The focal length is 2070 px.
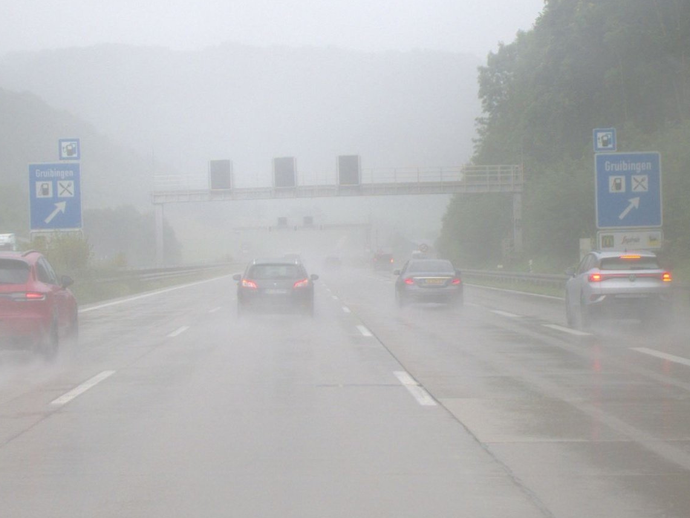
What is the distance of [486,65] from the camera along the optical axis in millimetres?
77152

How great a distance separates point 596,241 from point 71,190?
19.7 metres

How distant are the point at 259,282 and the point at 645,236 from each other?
33938 mm

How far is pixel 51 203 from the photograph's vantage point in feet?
254

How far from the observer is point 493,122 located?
77821 mm

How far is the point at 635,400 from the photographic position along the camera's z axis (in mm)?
77370

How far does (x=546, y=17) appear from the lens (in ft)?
254

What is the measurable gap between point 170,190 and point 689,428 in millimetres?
21252

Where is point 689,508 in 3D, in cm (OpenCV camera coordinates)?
(1271, 914, 7669)

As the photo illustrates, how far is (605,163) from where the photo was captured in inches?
3046

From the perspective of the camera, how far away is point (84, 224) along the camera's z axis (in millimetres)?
77412

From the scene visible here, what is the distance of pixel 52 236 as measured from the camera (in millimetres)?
77361

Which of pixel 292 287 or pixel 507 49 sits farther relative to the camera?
pixel 507 49

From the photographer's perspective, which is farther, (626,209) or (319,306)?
(626,209)

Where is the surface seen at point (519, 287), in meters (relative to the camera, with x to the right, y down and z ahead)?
(6.55, 1.07, 77.88)

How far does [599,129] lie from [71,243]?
20167 millimetres

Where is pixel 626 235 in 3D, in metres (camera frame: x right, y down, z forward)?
(10.46, -0.87, 77.25)

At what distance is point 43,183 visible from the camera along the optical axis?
77173 mm

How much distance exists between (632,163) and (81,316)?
2131cm

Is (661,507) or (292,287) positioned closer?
(292,287)

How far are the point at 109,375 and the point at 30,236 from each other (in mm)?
5935
